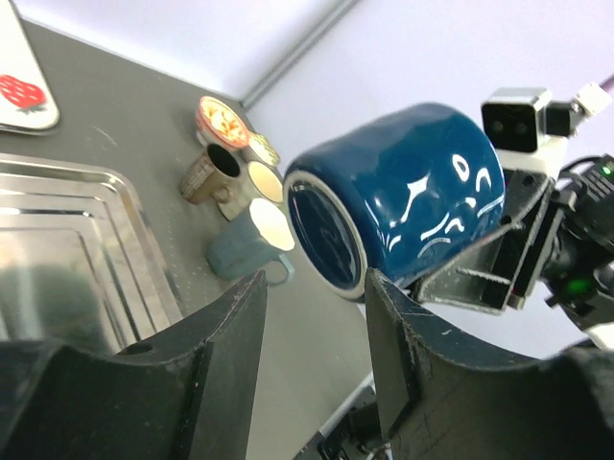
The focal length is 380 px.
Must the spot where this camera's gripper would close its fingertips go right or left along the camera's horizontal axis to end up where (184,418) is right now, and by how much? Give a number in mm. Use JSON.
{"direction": "left", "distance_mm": 22}

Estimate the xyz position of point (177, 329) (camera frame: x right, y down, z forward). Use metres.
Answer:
(-0.032, 0.023, 0.089)

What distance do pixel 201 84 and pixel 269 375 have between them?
0.686 meters

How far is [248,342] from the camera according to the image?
0.112 m

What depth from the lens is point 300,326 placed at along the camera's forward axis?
63.2 cm

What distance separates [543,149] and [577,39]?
0.574m

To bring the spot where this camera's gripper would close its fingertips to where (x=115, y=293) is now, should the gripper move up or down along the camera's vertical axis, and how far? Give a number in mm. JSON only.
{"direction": "down", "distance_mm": 50}

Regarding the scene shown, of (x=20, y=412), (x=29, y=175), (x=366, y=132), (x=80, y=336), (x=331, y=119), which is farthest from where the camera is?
(x=331, y=119)

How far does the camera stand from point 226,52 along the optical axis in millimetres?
836

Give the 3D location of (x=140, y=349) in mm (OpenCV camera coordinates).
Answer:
(-33, 23, 73)

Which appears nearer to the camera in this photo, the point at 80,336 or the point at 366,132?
the point at 366,132

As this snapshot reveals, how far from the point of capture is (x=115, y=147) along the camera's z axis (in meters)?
0.532

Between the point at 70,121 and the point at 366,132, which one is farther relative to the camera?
the point at 70,121

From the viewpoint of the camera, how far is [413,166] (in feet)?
0.566

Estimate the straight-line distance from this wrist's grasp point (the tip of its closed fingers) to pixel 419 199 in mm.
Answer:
62

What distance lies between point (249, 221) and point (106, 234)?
17.0cm

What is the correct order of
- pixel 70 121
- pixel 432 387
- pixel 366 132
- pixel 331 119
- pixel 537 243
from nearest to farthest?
pixel 432 387, pixel 366 132, pixel 537 243, pixel 70 121, pixel 331 119

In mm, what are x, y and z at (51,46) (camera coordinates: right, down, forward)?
(-384, -272, 546)

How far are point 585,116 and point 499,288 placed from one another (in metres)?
0.137

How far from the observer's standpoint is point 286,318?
2.014ft

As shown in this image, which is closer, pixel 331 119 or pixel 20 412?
pixel 20 412

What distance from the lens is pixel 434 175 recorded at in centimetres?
17.3

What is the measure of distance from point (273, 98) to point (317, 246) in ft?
2.815

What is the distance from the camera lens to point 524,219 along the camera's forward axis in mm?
253

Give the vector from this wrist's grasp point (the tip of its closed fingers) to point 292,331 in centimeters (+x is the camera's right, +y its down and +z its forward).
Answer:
(-3.3, 14.4, 45.8)

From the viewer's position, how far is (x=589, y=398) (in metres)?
0.032

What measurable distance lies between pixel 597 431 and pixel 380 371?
0.087m
